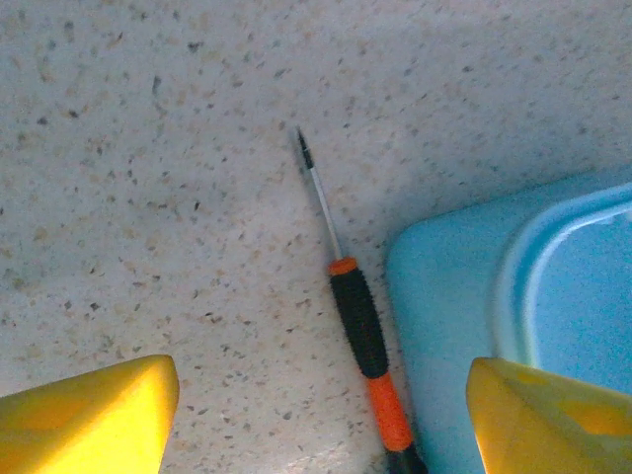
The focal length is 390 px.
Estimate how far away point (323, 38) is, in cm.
14.0
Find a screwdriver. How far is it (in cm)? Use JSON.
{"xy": [352, 293], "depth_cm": 14.3}
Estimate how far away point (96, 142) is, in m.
0.12
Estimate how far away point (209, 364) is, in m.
0.14
